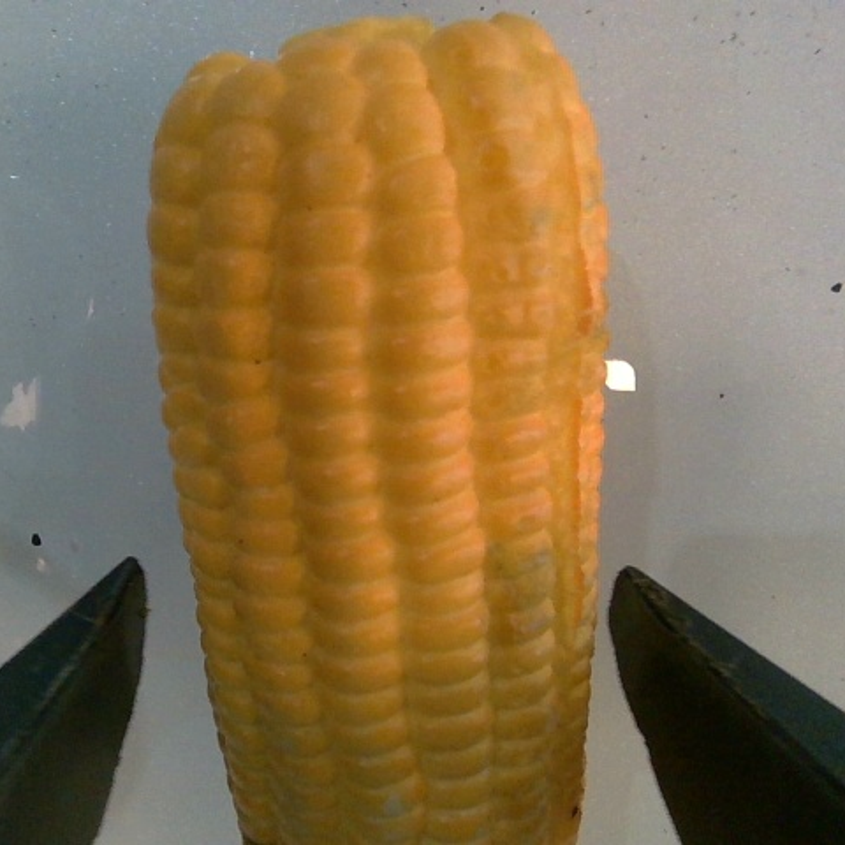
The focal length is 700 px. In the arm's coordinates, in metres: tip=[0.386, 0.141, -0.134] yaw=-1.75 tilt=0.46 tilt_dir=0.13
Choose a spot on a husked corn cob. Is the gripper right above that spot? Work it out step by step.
Husked corn cob: pixel (382, 440)
Spot straight below the gripper: (375, 588)
Error right in the image ≈ 0.002 m
Error up in the image ≈ 0.025 m
Image right, in the arm's axes = (cos(yaw), sin(yaw)) = (cos(-1.75), sin(-1.75)) = (-0.178, -0.984)
Image up, in the arm's axes = (-sin(yaw), cos(yaw)) = (0.984, -0.178)
Move = error right × image right + error up × image up = 0.002 × (-0.178, -0.984) + 0.025 × (0.984, -0.178) = (0.024, -0.006) m
Target = tip + move = (0.386, 0.141) + (0.024, -0.006) = (0.410, 0.135) m
Length of the move = √(0.024² + (-0.006)²) = 0.025 m
Lined up (within 0.02 m)? 0.025 ≥ 0.02, so no
